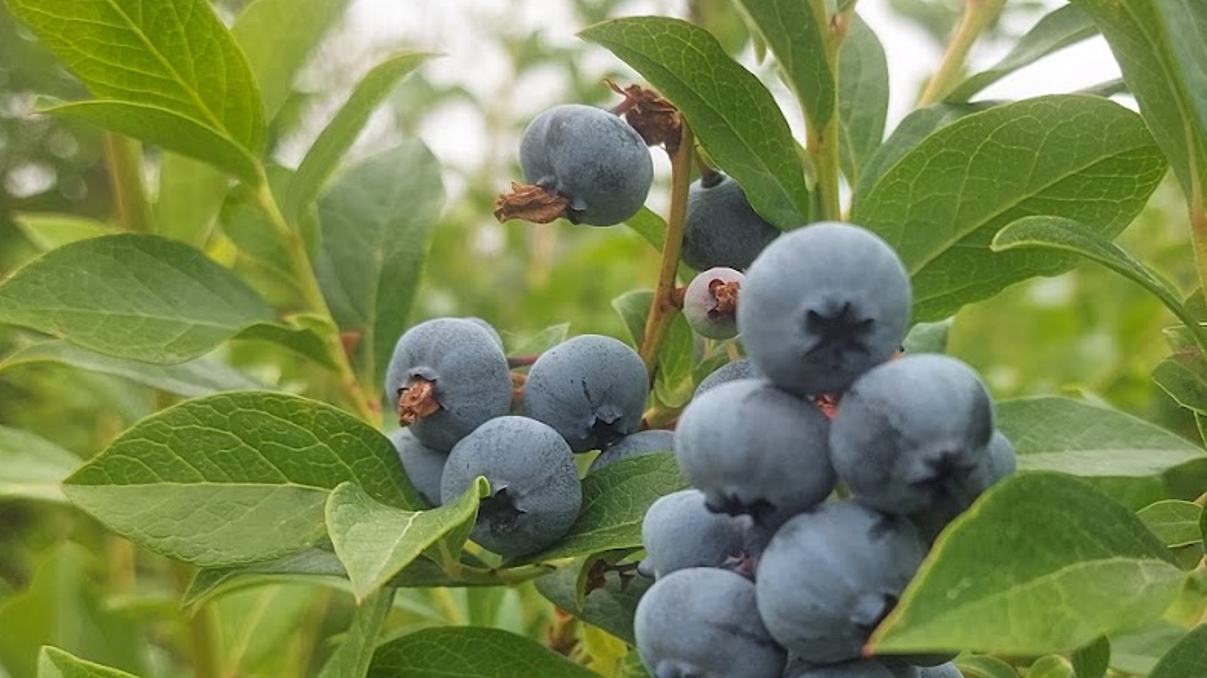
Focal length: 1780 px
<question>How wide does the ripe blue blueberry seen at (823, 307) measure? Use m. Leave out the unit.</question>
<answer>0.016</answer>
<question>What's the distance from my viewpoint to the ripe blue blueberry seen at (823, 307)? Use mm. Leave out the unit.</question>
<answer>156</answer>
